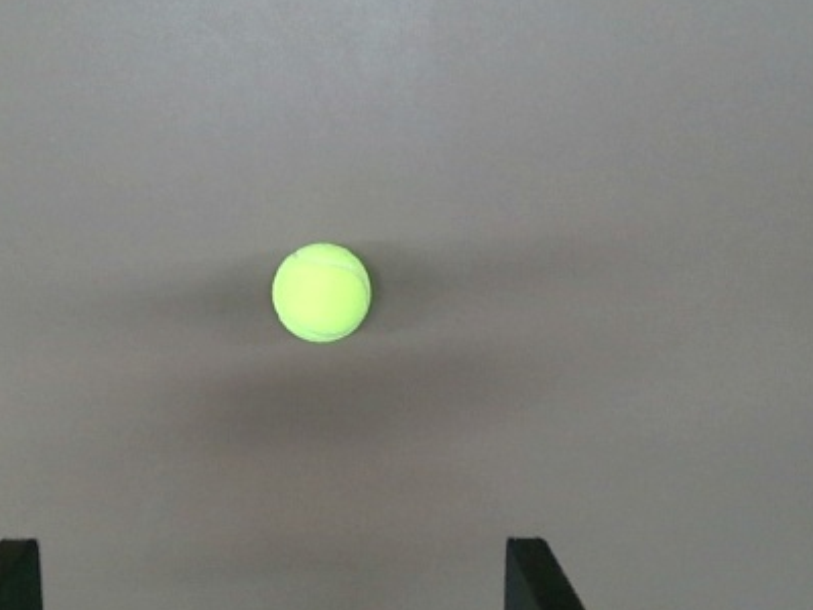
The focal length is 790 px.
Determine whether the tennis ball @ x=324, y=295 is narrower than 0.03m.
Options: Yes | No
No

